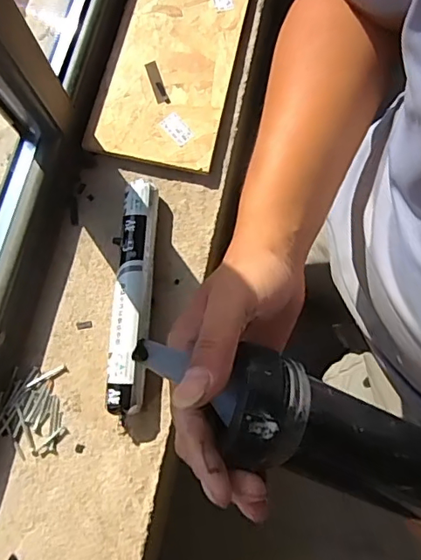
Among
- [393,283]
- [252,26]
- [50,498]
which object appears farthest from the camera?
[252,26]

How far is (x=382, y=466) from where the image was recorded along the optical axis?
1.057 feet

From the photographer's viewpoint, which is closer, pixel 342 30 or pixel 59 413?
pixel 342 30

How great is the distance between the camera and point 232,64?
716 millimetres

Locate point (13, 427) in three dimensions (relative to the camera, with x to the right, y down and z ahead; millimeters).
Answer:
(-244, 174, 673)

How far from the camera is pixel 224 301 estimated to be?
294 millimetres

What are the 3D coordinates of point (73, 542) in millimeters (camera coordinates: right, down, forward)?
(-161, 294, 662)

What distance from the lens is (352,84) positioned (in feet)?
1.23

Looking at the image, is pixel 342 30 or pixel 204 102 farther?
pixel 204 102

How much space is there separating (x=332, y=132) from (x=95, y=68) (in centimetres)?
48.0

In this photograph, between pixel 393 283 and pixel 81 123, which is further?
pixel 81 123

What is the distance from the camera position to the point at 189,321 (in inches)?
12.64

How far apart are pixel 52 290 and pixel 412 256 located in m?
0.51

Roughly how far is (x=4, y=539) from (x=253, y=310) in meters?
0.53

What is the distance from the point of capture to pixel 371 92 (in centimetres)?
37.6

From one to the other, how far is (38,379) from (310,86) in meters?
0.50

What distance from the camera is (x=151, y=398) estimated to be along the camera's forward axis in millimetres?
678

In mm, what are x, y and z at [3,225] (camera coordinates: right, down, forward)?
(-270, -75, 656)

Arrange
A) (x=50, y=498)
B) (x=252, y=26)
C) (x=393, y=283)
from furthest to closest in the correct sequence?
1. (x=252, y=26)
2. (x=50, y=498)
3. (x=393, y=283)

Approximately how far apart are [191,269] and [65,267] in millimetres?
177

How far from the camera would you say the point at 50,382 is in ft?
2.23

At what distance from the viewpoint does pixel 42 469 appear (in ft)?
2.20

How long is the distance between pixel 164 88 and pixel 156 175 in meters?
0.13
